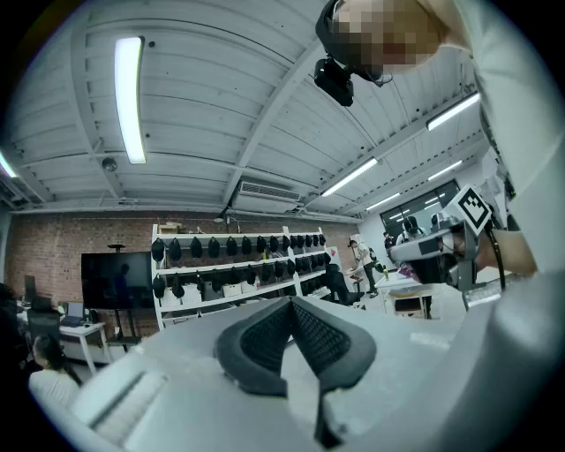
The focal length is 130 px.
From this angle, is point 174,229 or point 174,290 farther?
point 174,229

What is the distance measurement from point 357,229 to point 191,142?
5.945m

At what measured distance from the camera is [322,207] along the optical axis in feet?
13.083

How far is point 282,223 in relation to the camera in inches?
124.19

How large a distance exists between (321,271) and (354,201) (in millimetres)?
2759

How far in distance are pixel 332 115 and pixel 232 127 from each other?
1.211 metres

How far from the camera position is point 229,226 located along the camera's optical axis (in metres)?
2.406

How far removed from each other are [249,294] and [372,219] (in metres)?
5.356

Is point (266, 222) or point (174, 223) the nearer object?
point (174, 223)

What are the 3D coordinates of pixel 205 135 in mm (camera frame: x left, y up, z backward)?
(950, 1117, -1252)

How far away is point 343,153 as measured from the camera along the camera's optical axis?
6.495ft

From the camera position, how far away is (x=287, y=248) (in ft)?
7.176

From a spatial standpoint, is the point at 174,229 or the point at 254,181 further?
the point at 254,181

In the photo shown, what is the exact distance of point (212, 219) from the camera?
2293 millimetres

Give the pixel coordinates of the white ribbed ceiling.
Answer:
(221,106)

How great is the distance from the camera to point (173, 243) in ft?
4.205

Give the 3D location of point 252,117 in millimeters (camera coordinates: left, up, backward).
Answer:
(361, 1247, -1213)

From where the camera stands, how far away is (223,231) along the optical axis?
233.2 centimetres
